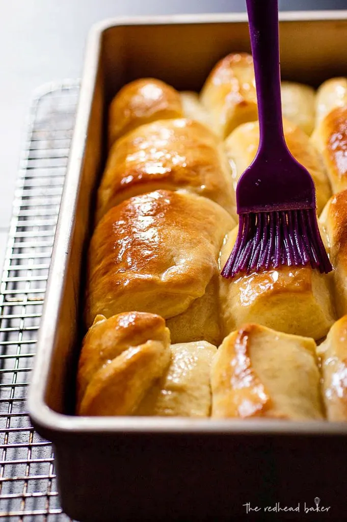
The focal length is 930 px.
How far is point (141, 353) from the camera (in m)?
0.361
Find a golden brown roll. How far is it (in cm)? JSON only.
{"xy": [160, 262], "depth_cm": 40.1}
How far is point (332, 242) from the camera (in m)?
0.414
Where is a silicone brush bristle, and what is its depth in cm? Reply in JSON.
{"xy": [277, 242], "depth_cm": 40.1}
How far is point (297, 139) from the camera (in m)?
0.465
